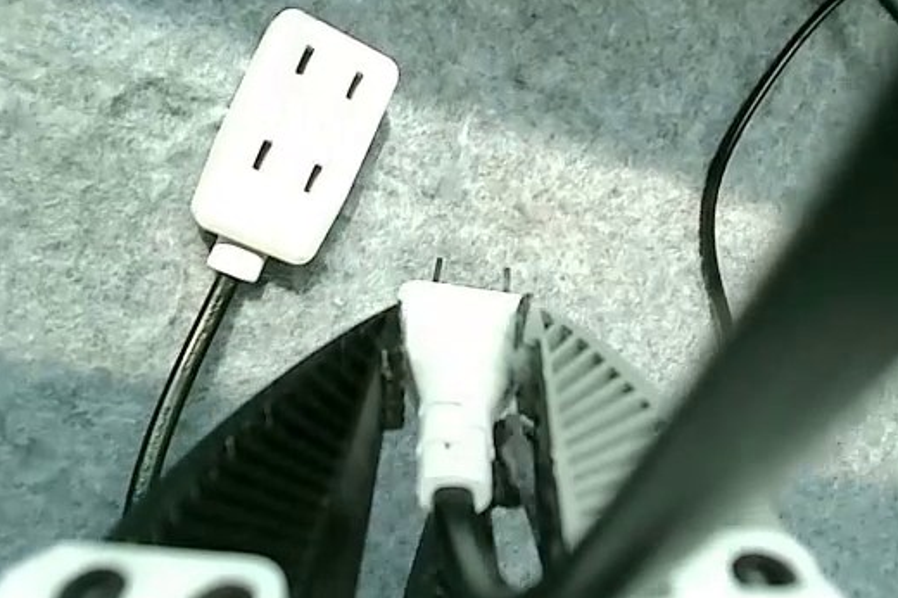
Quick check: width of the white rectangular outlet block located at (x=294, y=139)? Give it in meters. about 0.03 m
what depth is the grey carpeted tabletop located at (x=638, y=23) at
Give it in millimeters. about 225 mm
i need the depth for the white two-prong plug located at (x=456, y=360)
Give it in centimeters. about 13 cm
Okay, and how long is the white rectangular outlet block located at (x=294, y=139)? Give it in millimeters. about 57 mm
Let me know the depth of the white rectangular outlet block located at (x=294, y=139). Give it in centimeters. about 19 cm
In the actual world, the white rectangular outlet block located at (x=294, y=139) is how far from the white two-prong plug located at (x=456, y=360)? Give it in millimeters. about 85 mm
